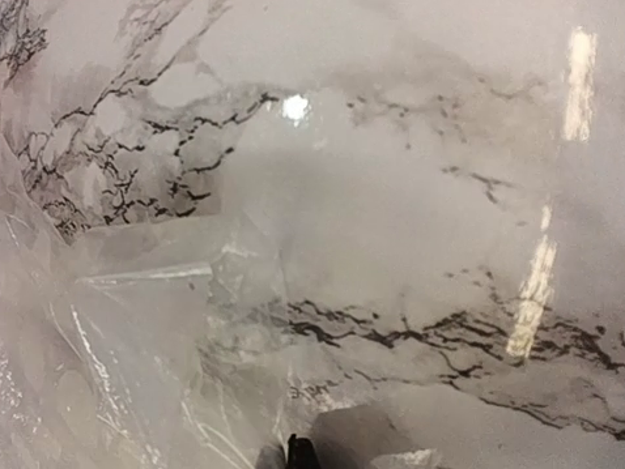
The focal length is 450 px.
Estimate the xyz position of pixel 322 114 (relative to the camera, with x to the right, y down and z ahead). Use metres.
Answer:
(0.002, -0.024, 0.088)

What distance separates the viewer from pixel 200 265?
11.2 centimetres

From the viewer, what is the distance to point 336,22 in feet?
0.278

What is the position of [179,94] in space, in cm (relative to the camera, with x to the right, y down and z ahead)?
(-3.5, -3.8, 11.4)

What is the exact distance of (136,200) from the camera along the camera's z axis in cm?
12.8

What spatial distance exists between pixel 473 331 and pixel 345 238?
3.0 cm

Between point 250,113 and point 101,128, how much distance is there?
71mm

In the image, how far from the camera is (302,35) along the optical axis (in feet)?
0.295

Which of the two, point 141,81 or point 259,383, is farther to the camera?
point 141,81

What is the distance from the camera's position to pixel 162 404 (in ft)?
0.385

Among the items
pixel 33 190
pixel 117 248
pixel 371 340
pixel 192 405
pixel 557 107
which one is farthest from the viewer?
pixel 33 190

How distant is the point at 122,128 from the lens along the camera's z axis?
0.433 ft

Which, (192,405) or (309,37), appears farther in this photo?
(192,405)

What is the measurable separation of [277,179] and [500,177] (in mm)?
47

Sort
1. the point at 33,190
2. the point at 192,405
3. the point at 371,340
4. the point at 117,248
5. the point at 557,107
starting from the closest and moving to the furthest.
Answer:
the point at 557,107
the point at 371,340
the point at 192,405
the point at 117,248
the point at 33,190

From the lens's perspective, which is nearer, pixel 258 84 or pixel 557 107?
pixel 557 107

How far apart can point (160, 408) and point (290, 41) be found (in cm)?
10.4

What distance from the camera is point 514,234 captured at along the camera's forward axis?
68mm

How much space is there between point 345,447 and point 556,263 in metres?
0.057

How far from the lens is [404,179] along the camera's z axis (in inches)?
3.13

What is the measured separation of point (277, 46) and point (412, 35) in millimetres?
32

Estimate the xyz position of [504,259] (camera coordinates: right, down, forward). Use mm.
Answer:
(31, 4, 70)

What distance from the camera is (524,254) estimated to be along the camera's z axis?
0.222 feet
